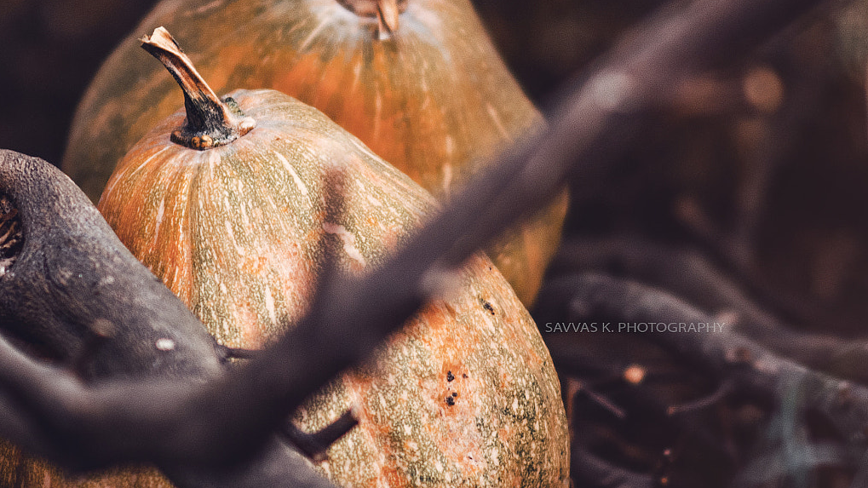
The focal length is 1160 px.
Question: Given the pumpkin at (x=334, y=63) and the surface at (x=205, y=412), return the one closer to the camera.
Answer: The surface at (x=205, y=412)

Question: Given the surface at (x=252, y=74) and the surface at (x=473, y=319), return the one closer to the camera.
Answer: The surface at (x=473, y=319)

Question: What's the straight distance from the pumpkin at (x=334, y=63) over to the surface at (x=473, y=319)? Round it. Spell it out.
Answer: Twelve centimetres

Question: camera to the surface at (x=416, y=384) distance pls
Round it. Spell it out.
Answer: Thirty-seven centimetres

